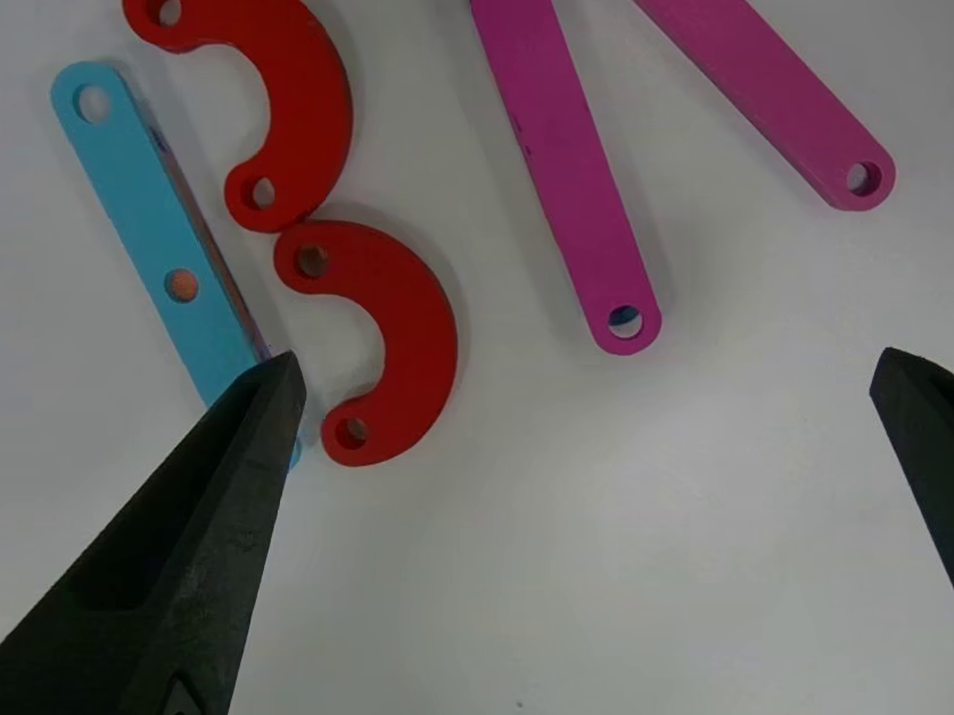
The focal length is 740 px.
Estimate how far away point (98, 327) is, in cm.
21.7
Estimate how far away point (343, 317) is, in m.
0.215
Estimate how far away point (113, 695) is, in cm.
6.5
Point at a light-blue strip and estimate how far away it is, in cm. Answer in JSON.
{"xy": [158, 240], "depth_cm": 19.8}
